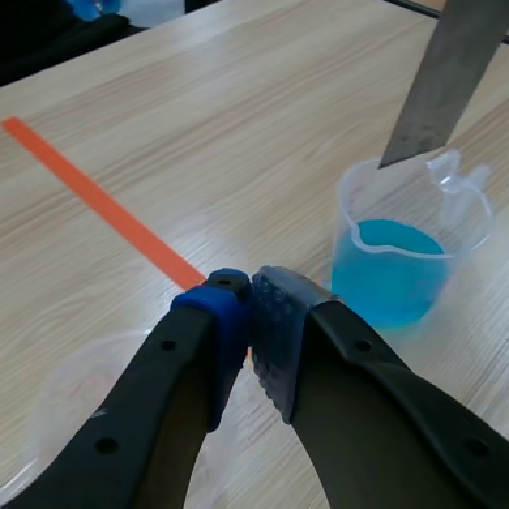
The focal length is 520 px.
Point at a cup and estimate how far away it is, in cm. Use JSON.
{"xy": [413, 215], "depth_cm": 37.0}
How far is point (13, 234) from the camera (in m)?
0.42
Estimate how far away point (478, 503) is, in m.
0.04
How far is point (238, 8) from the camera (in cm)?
70.3
